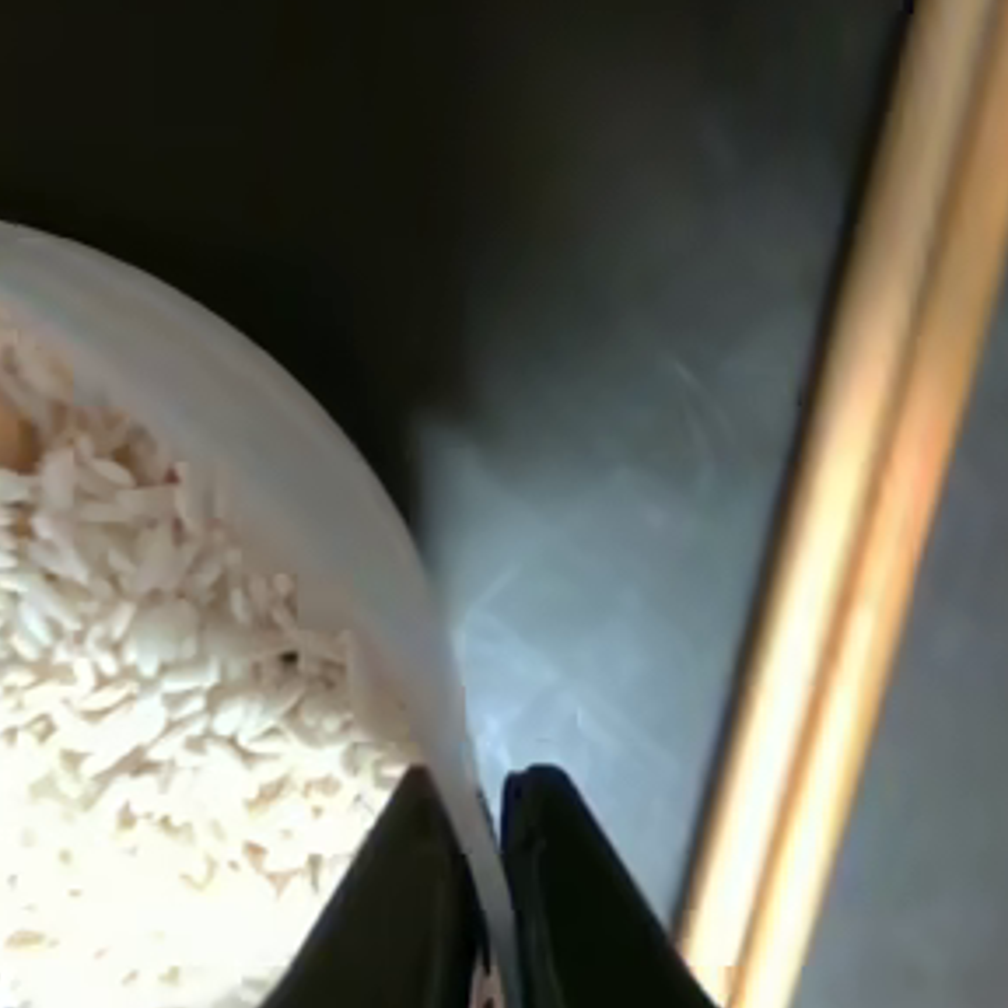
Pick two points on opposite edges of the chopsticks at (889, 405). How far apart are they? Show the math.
Actual span: about 1.8 cm
Edges: (809, 385), (962, 424)
Span in pixels = sqrt((962 - 809)^2 + (424 - 385)^2) = 158 px
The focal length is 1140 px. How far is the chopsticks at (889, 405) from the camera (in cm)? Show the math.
Distance from the camera = focal length * actual span / span in pixels = 1140 * 1.8 / 158 = 13.0 cm
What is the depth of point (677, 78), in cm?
11.1
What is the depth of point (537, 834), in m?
0.077
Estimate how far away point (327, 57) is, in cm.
10.8
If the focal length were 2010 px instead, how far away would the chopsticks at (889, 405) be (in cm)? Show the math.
Distance from the camera = focal length * actual span / span in pixels = 2010 * 1.8 / 158 = 22.9 cm
